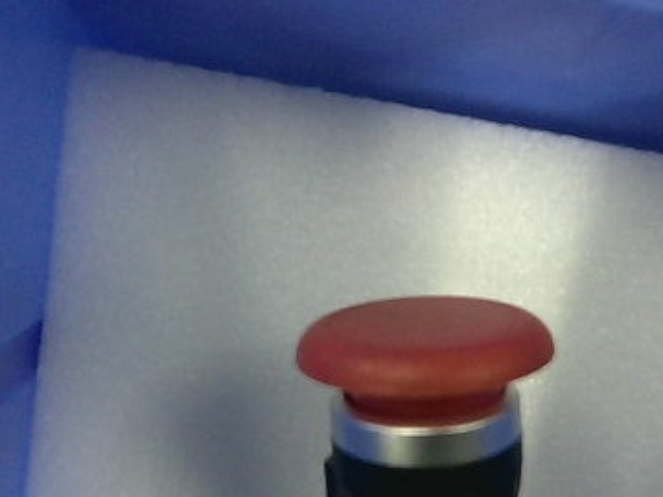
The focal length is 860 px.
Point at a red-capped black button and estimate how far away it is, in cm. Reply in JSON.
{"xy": [426, 348], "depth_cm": 13.1}
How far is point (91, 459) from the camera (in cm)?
18.0
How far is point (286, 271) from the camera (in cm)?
17.4
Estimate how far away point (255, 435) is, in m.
0.181
